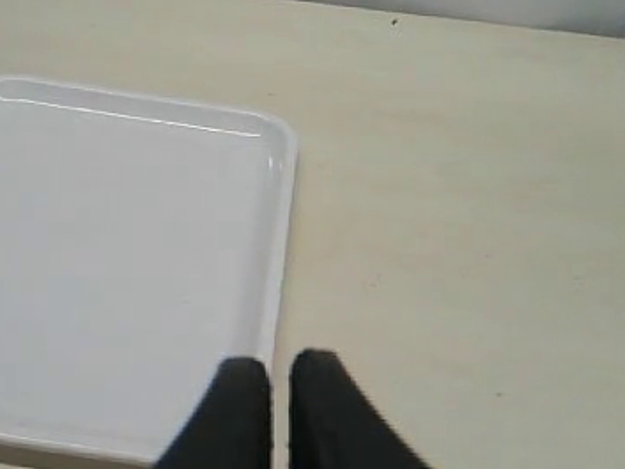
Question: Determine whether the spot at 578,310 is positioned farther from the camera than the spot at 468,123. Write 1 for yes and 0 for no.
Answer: 0

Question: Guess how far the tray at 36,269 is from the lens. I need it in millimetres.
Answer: 405

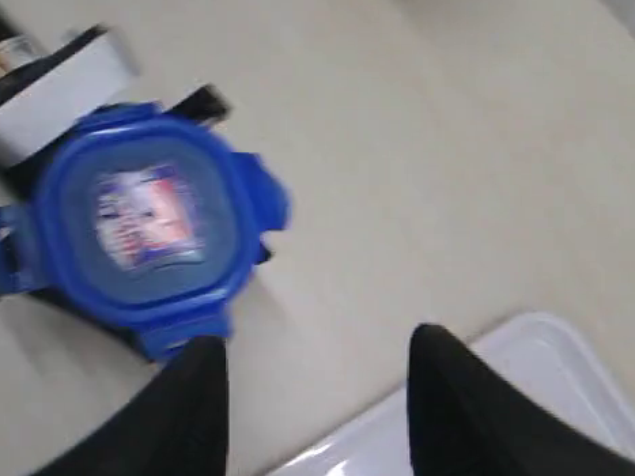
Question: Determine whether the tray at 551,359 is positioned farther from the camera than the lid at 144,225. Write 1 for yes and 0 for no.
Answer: 1

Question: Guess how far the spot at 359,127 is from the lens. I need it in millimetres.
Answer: 498

